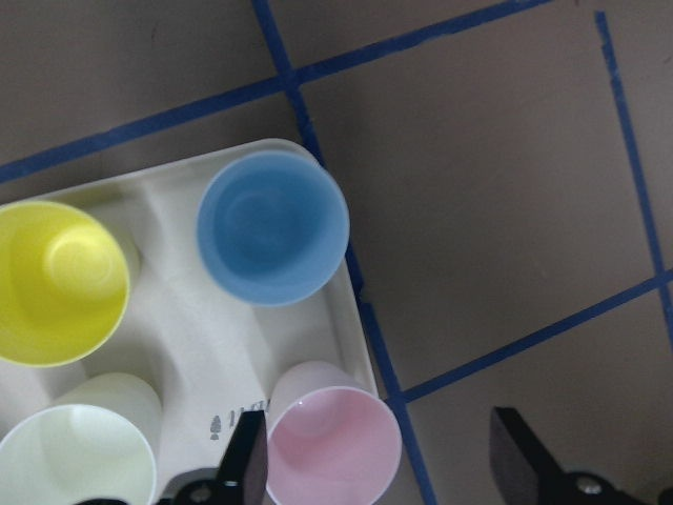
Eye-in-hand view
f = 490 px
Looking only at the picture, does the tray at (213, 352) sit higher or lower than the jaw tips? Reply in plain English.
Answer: The tray at (213, 352) is higher in the picture.
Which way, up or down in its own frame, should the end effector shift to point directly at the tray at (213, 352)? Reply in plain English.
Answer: To aim directly at the tray at (213, 352), the end effector must shift, in its own frame, down.
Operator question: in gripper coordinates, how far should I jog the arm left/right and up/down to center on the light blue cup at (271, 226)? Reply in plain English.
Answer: To center the light blue cup at (271, 226) on the tool axis, the gripper moves 59 millimetres to the left and 57 millimetres up.
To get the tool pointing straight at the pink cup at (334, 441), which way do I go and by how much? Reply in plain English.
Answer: 17 millimetres to the left and 91 millimetres down, roughly.
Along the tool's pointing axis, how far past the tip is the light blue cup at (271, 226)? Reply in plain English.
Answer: Something like 171 millimetres.
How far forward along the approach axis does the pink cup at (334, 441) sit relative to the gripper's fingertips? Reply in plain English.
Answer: About 167 millimetres along the axis.
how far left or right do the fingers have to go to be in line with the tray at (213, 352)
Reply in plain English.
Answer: Approximately 98 millimetres to the left.
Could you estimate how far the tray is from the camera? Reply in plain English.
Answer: The tray sits about 326 millimetres away.
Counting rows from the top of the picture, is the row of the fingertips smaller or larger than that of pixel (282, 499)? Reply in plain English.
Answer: The row number is smaller for the fingertips.
